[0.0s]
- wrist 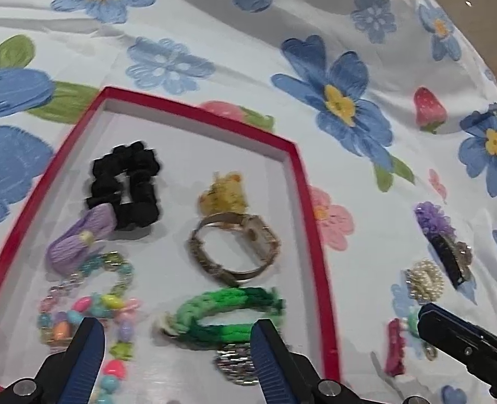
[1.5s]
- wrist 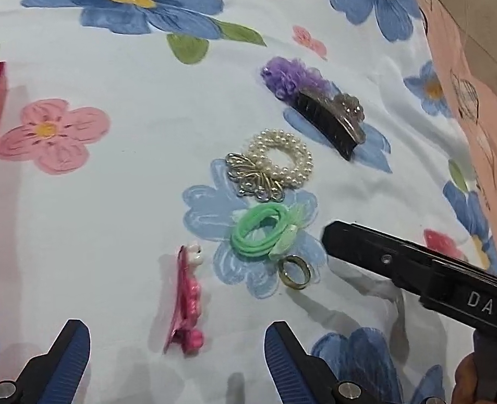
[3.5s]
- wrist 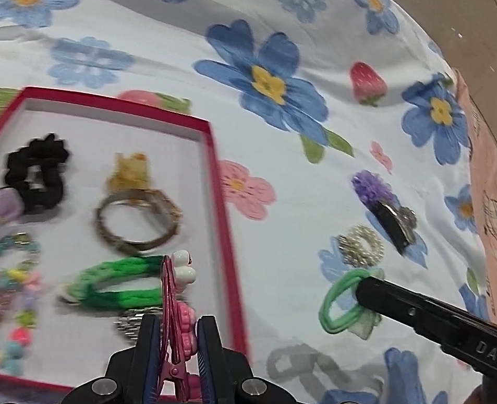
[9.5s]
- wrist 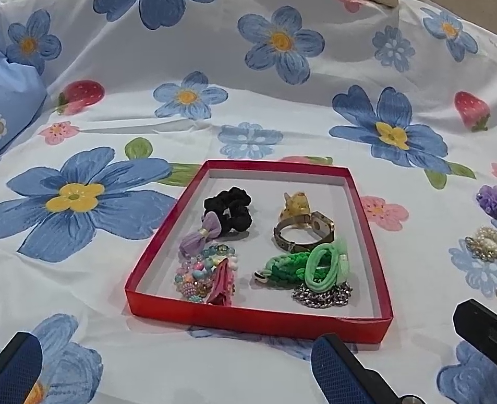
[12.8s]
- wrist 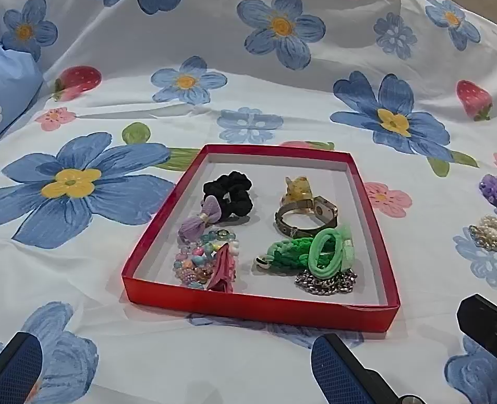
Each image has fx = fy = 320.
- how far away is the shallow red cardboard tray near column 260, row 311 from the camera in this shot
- 215mm
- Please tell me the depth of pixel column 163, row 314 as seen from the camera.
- 219mm
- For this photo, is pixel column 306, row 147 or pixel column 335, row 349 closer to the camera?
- pixel column 335, row 349
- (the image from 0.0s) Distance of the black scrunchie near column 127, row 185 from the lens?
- 227mm
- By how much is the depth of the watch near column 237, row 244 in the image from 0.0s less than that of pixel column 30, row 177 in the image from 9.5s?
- 167mm
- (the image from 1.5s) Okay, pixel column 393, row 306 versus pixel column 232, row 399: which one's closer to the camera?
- pixel column 232, row 399
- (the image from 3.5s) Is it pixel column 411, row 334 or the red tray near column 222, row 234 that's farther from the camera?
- pixel column 411, row 334
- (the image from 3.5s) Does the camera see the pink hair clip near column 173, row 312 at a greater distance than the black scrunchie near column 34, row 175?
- no
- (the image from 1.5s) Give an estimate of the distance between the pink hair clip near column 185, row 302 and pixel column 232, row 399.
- 54mm
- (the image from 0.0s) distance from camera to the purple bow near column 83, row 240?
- 168mm
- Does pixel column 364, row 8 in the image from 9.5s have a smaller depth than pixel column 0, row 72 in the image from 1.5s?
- no
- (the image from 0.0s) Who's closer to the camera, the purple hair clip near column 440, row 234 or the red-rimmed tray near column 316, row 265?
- the red-rimmed tray
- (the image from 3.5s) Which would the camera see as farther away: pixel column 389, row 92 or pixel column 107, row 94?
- pixel column 389, row 92
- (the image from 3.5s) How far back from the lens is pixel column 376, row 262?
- 381mm
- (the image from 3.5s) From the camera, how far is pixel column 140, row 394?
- 68mm
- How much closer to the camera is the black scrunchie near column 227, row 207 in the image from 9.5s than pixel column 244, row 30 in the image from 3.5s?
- 147mm
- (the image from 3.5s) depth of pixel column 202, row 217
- 282mm
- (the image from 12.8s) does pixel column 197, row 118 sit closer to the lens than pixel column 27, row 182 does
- no
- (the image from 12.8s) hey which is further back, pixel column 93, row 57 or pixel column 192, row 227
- pixel column 93, row 57
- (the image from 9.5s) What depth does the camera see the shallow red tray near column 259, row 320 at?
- 220mm
